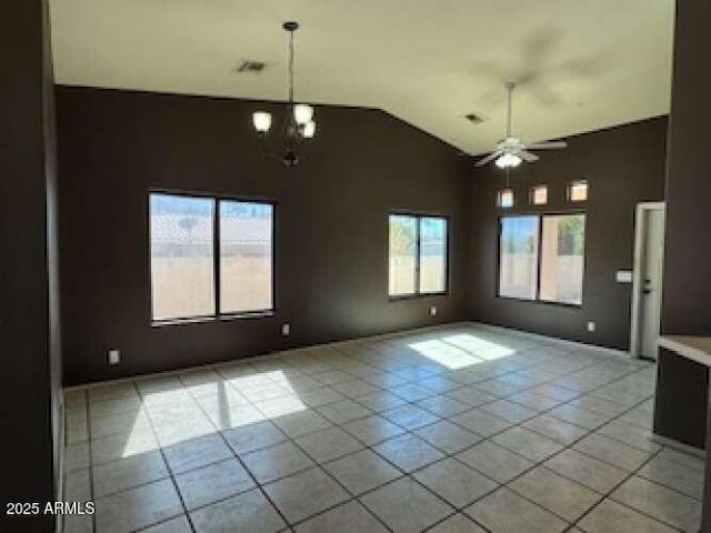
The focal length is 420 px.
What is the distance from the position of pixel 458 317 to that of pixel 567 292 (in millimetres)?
1989

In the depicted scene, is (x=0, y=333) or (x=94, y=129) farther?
(x=94, y=129)

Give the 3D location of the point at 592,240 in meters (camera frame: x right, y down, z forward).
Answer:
(3.39, -0.37, 5.96)

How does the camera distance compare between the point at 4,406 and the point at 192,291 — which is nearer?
the point at 4,406

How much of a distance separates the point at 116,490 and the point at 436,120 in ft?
19.5

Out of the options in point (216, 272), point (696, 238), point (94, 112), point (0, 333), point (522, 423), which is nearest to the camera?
point (0, 333)

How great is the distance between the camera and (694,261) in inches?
119

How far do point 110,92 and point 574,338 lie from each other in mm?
6754

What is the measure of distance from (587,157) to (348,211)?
3541 mm

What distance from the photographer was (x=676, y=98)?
10.2 feet

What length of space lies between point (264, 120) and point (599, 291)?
5.09 m

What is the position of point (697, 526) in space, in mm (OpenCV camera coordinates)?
(1854, 1414, 2260)

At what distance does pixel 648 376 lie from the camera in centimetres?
482

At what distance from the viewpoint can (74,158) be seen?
4.18 m

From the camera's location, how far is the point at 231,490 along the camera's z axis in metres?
2.58

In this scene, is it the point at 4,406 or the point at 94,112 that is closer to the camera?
the point at 4,406

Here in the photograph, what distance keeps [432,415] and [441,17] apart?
11.4 ft

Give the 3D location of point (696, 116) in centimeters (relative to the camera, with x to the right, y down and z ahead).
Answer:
(246, -109, 301)

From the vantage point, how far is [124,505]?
7.97 feet

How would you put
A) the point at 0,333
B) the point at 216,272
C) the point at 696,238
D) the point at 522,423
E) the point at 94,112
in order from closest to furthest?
the point at 0,333, the point at 696,238, the point at 522,423, the point at 94,112, the point at 216,272

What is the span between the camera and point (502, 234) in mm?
7277

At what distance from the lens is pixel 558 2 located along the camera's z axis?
3.32m

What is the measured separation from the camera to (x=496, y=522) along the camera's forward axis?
229 cm
